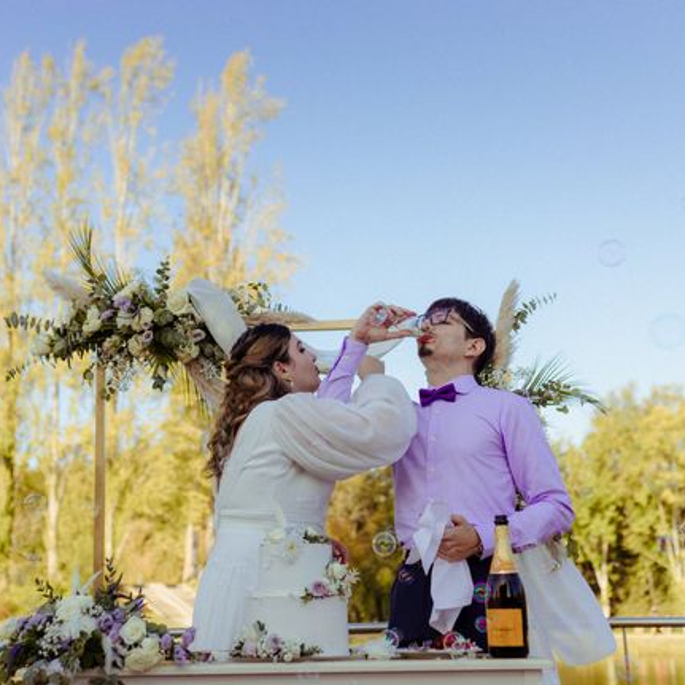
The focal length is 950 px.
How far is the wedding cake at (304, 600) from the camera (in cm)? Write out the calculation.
Opposite edges: (305, 529), (305, 651)
Physical size ≈ 27.5 cm
Size in the image = 651 − 529 = 122 px
Distance from the camera = focal length × physical size ÷ size in the image = 950 × 27.5 ÷ 122 = 214.1 cm
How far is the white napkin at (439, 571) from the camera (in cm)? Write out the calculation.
Opposite edges: (422, 511), (458, 618)
Physical size ≈ 28.7 cm
Size in the image = √((458 − 422)² + (618 − 511)²) = 113 px
Distance from the camera = focal length × physical size ÷ size in the image = 950 × 28.7 ÷ 113 = 241.3 cm
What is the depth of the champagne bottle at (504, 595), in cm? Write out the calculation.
Opposite edges: (503, 514), (508, 657)
Physical size ≈ 30.5 cm
Size in the image = √((508 − 503)² + (657 − 514)²) = 143 px
Distance from the camera = focal length × physical size ÷ size in the image = 950 × 30.5 ÷ 143 = 202.6 cm
